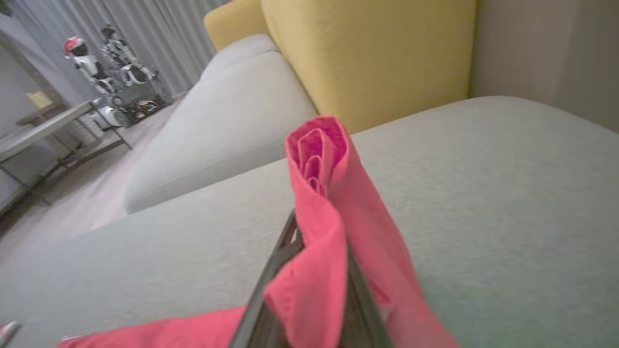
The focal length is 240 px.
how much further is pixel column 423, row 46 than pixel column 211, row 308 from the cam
21 centimetres
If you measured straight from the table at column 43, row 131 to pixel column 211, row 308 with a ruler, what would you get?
229 centimetres
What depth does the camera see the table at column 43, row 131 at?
157 centimetres
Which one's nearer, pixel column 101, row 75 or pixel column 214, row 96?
pixel column 214, row 96
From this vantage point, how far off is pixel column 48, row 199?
183 centimetres
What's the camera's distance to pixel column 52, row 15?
255 centimetres
